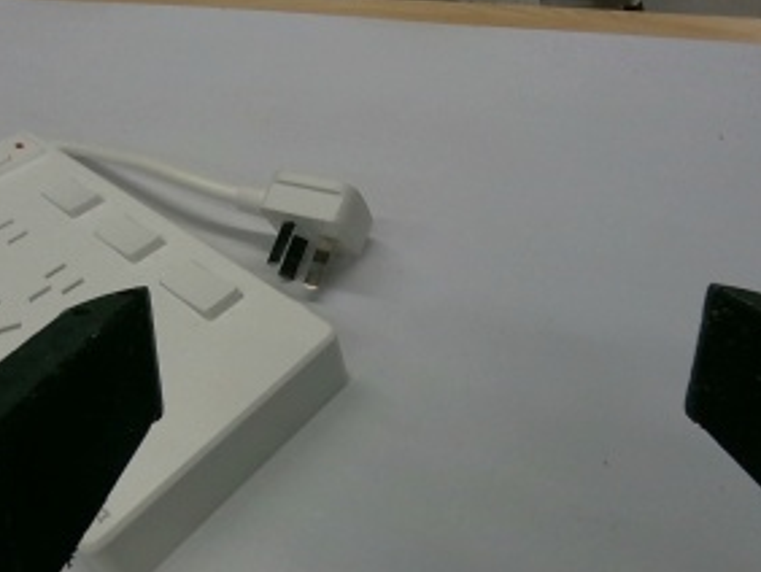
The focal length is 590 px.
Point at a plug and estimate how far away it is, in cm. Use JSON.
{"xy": [314, 209], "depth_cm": 21.0}
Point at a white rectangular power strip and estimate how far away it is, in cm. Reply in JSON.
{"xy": [9, 236], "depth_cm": 22.3}
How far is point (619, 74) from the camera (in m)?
0.329
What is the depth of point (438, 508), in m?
0.160
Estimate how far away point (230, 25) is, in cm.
43.1
